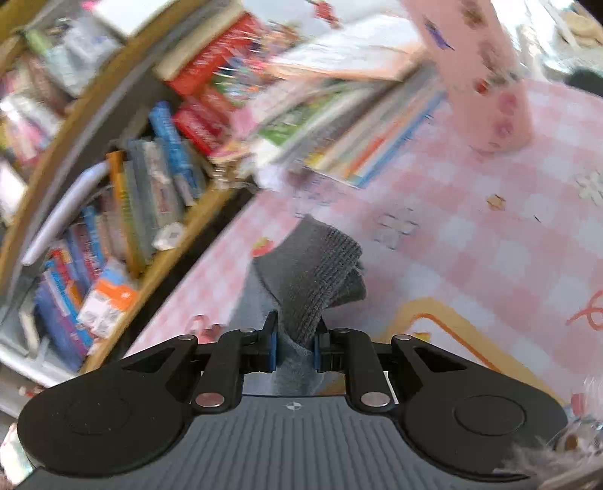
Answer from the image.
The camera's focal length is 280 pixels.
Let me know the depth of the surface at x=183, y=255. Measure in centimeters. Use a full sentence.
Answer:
The surface at x=183, y=255 has a depth from the camera of 50.4 centimeters.
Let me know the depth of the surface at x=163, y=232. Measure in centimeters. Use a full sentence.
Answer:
The surface at x=163, y=232 has a depth from the camera of 46.3 centimeters.
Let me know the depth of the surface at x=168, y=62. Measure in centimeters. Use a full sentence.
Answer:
The surface at x=168, y=62 has a depth from the camera of 36.4 centimeters.
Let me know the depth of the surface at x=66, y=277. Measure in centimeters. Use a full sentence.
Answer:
The surface at x=66, y=277 has a depth from the camera of 44.6 centimeters.
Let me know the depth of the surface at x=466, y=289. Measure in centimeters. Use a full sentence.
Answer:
The surface at x=466, y=289 has a depth from the camera of 17.1 centimeters.
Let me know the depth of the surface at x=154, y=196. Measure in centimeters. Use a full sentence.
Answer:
The surface at x=154, y=196 has a depth from the camera of 46.8 centimeters.
